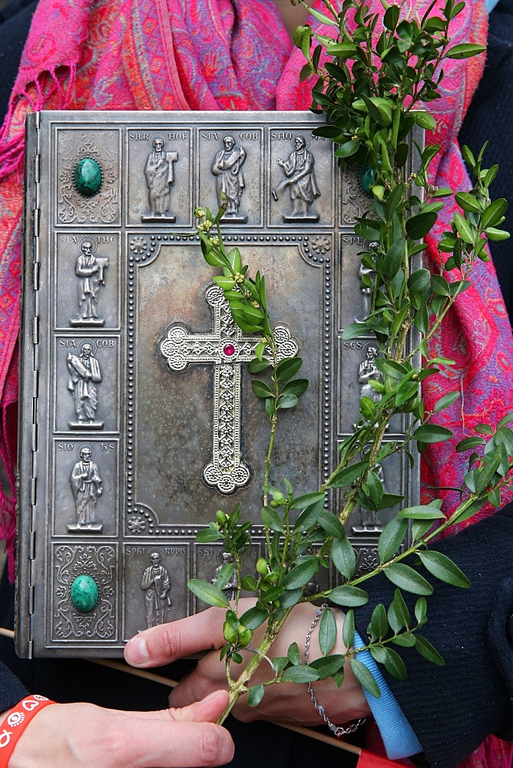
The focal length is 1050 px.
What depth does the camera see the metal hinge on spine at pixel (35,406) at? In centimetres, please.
60.2
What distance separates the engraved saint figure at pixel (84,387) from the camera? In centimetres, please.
60.3
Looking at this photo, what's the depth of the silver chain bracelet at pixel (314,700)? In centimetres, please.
56.8
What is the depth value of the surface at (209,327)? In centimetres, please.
60.4
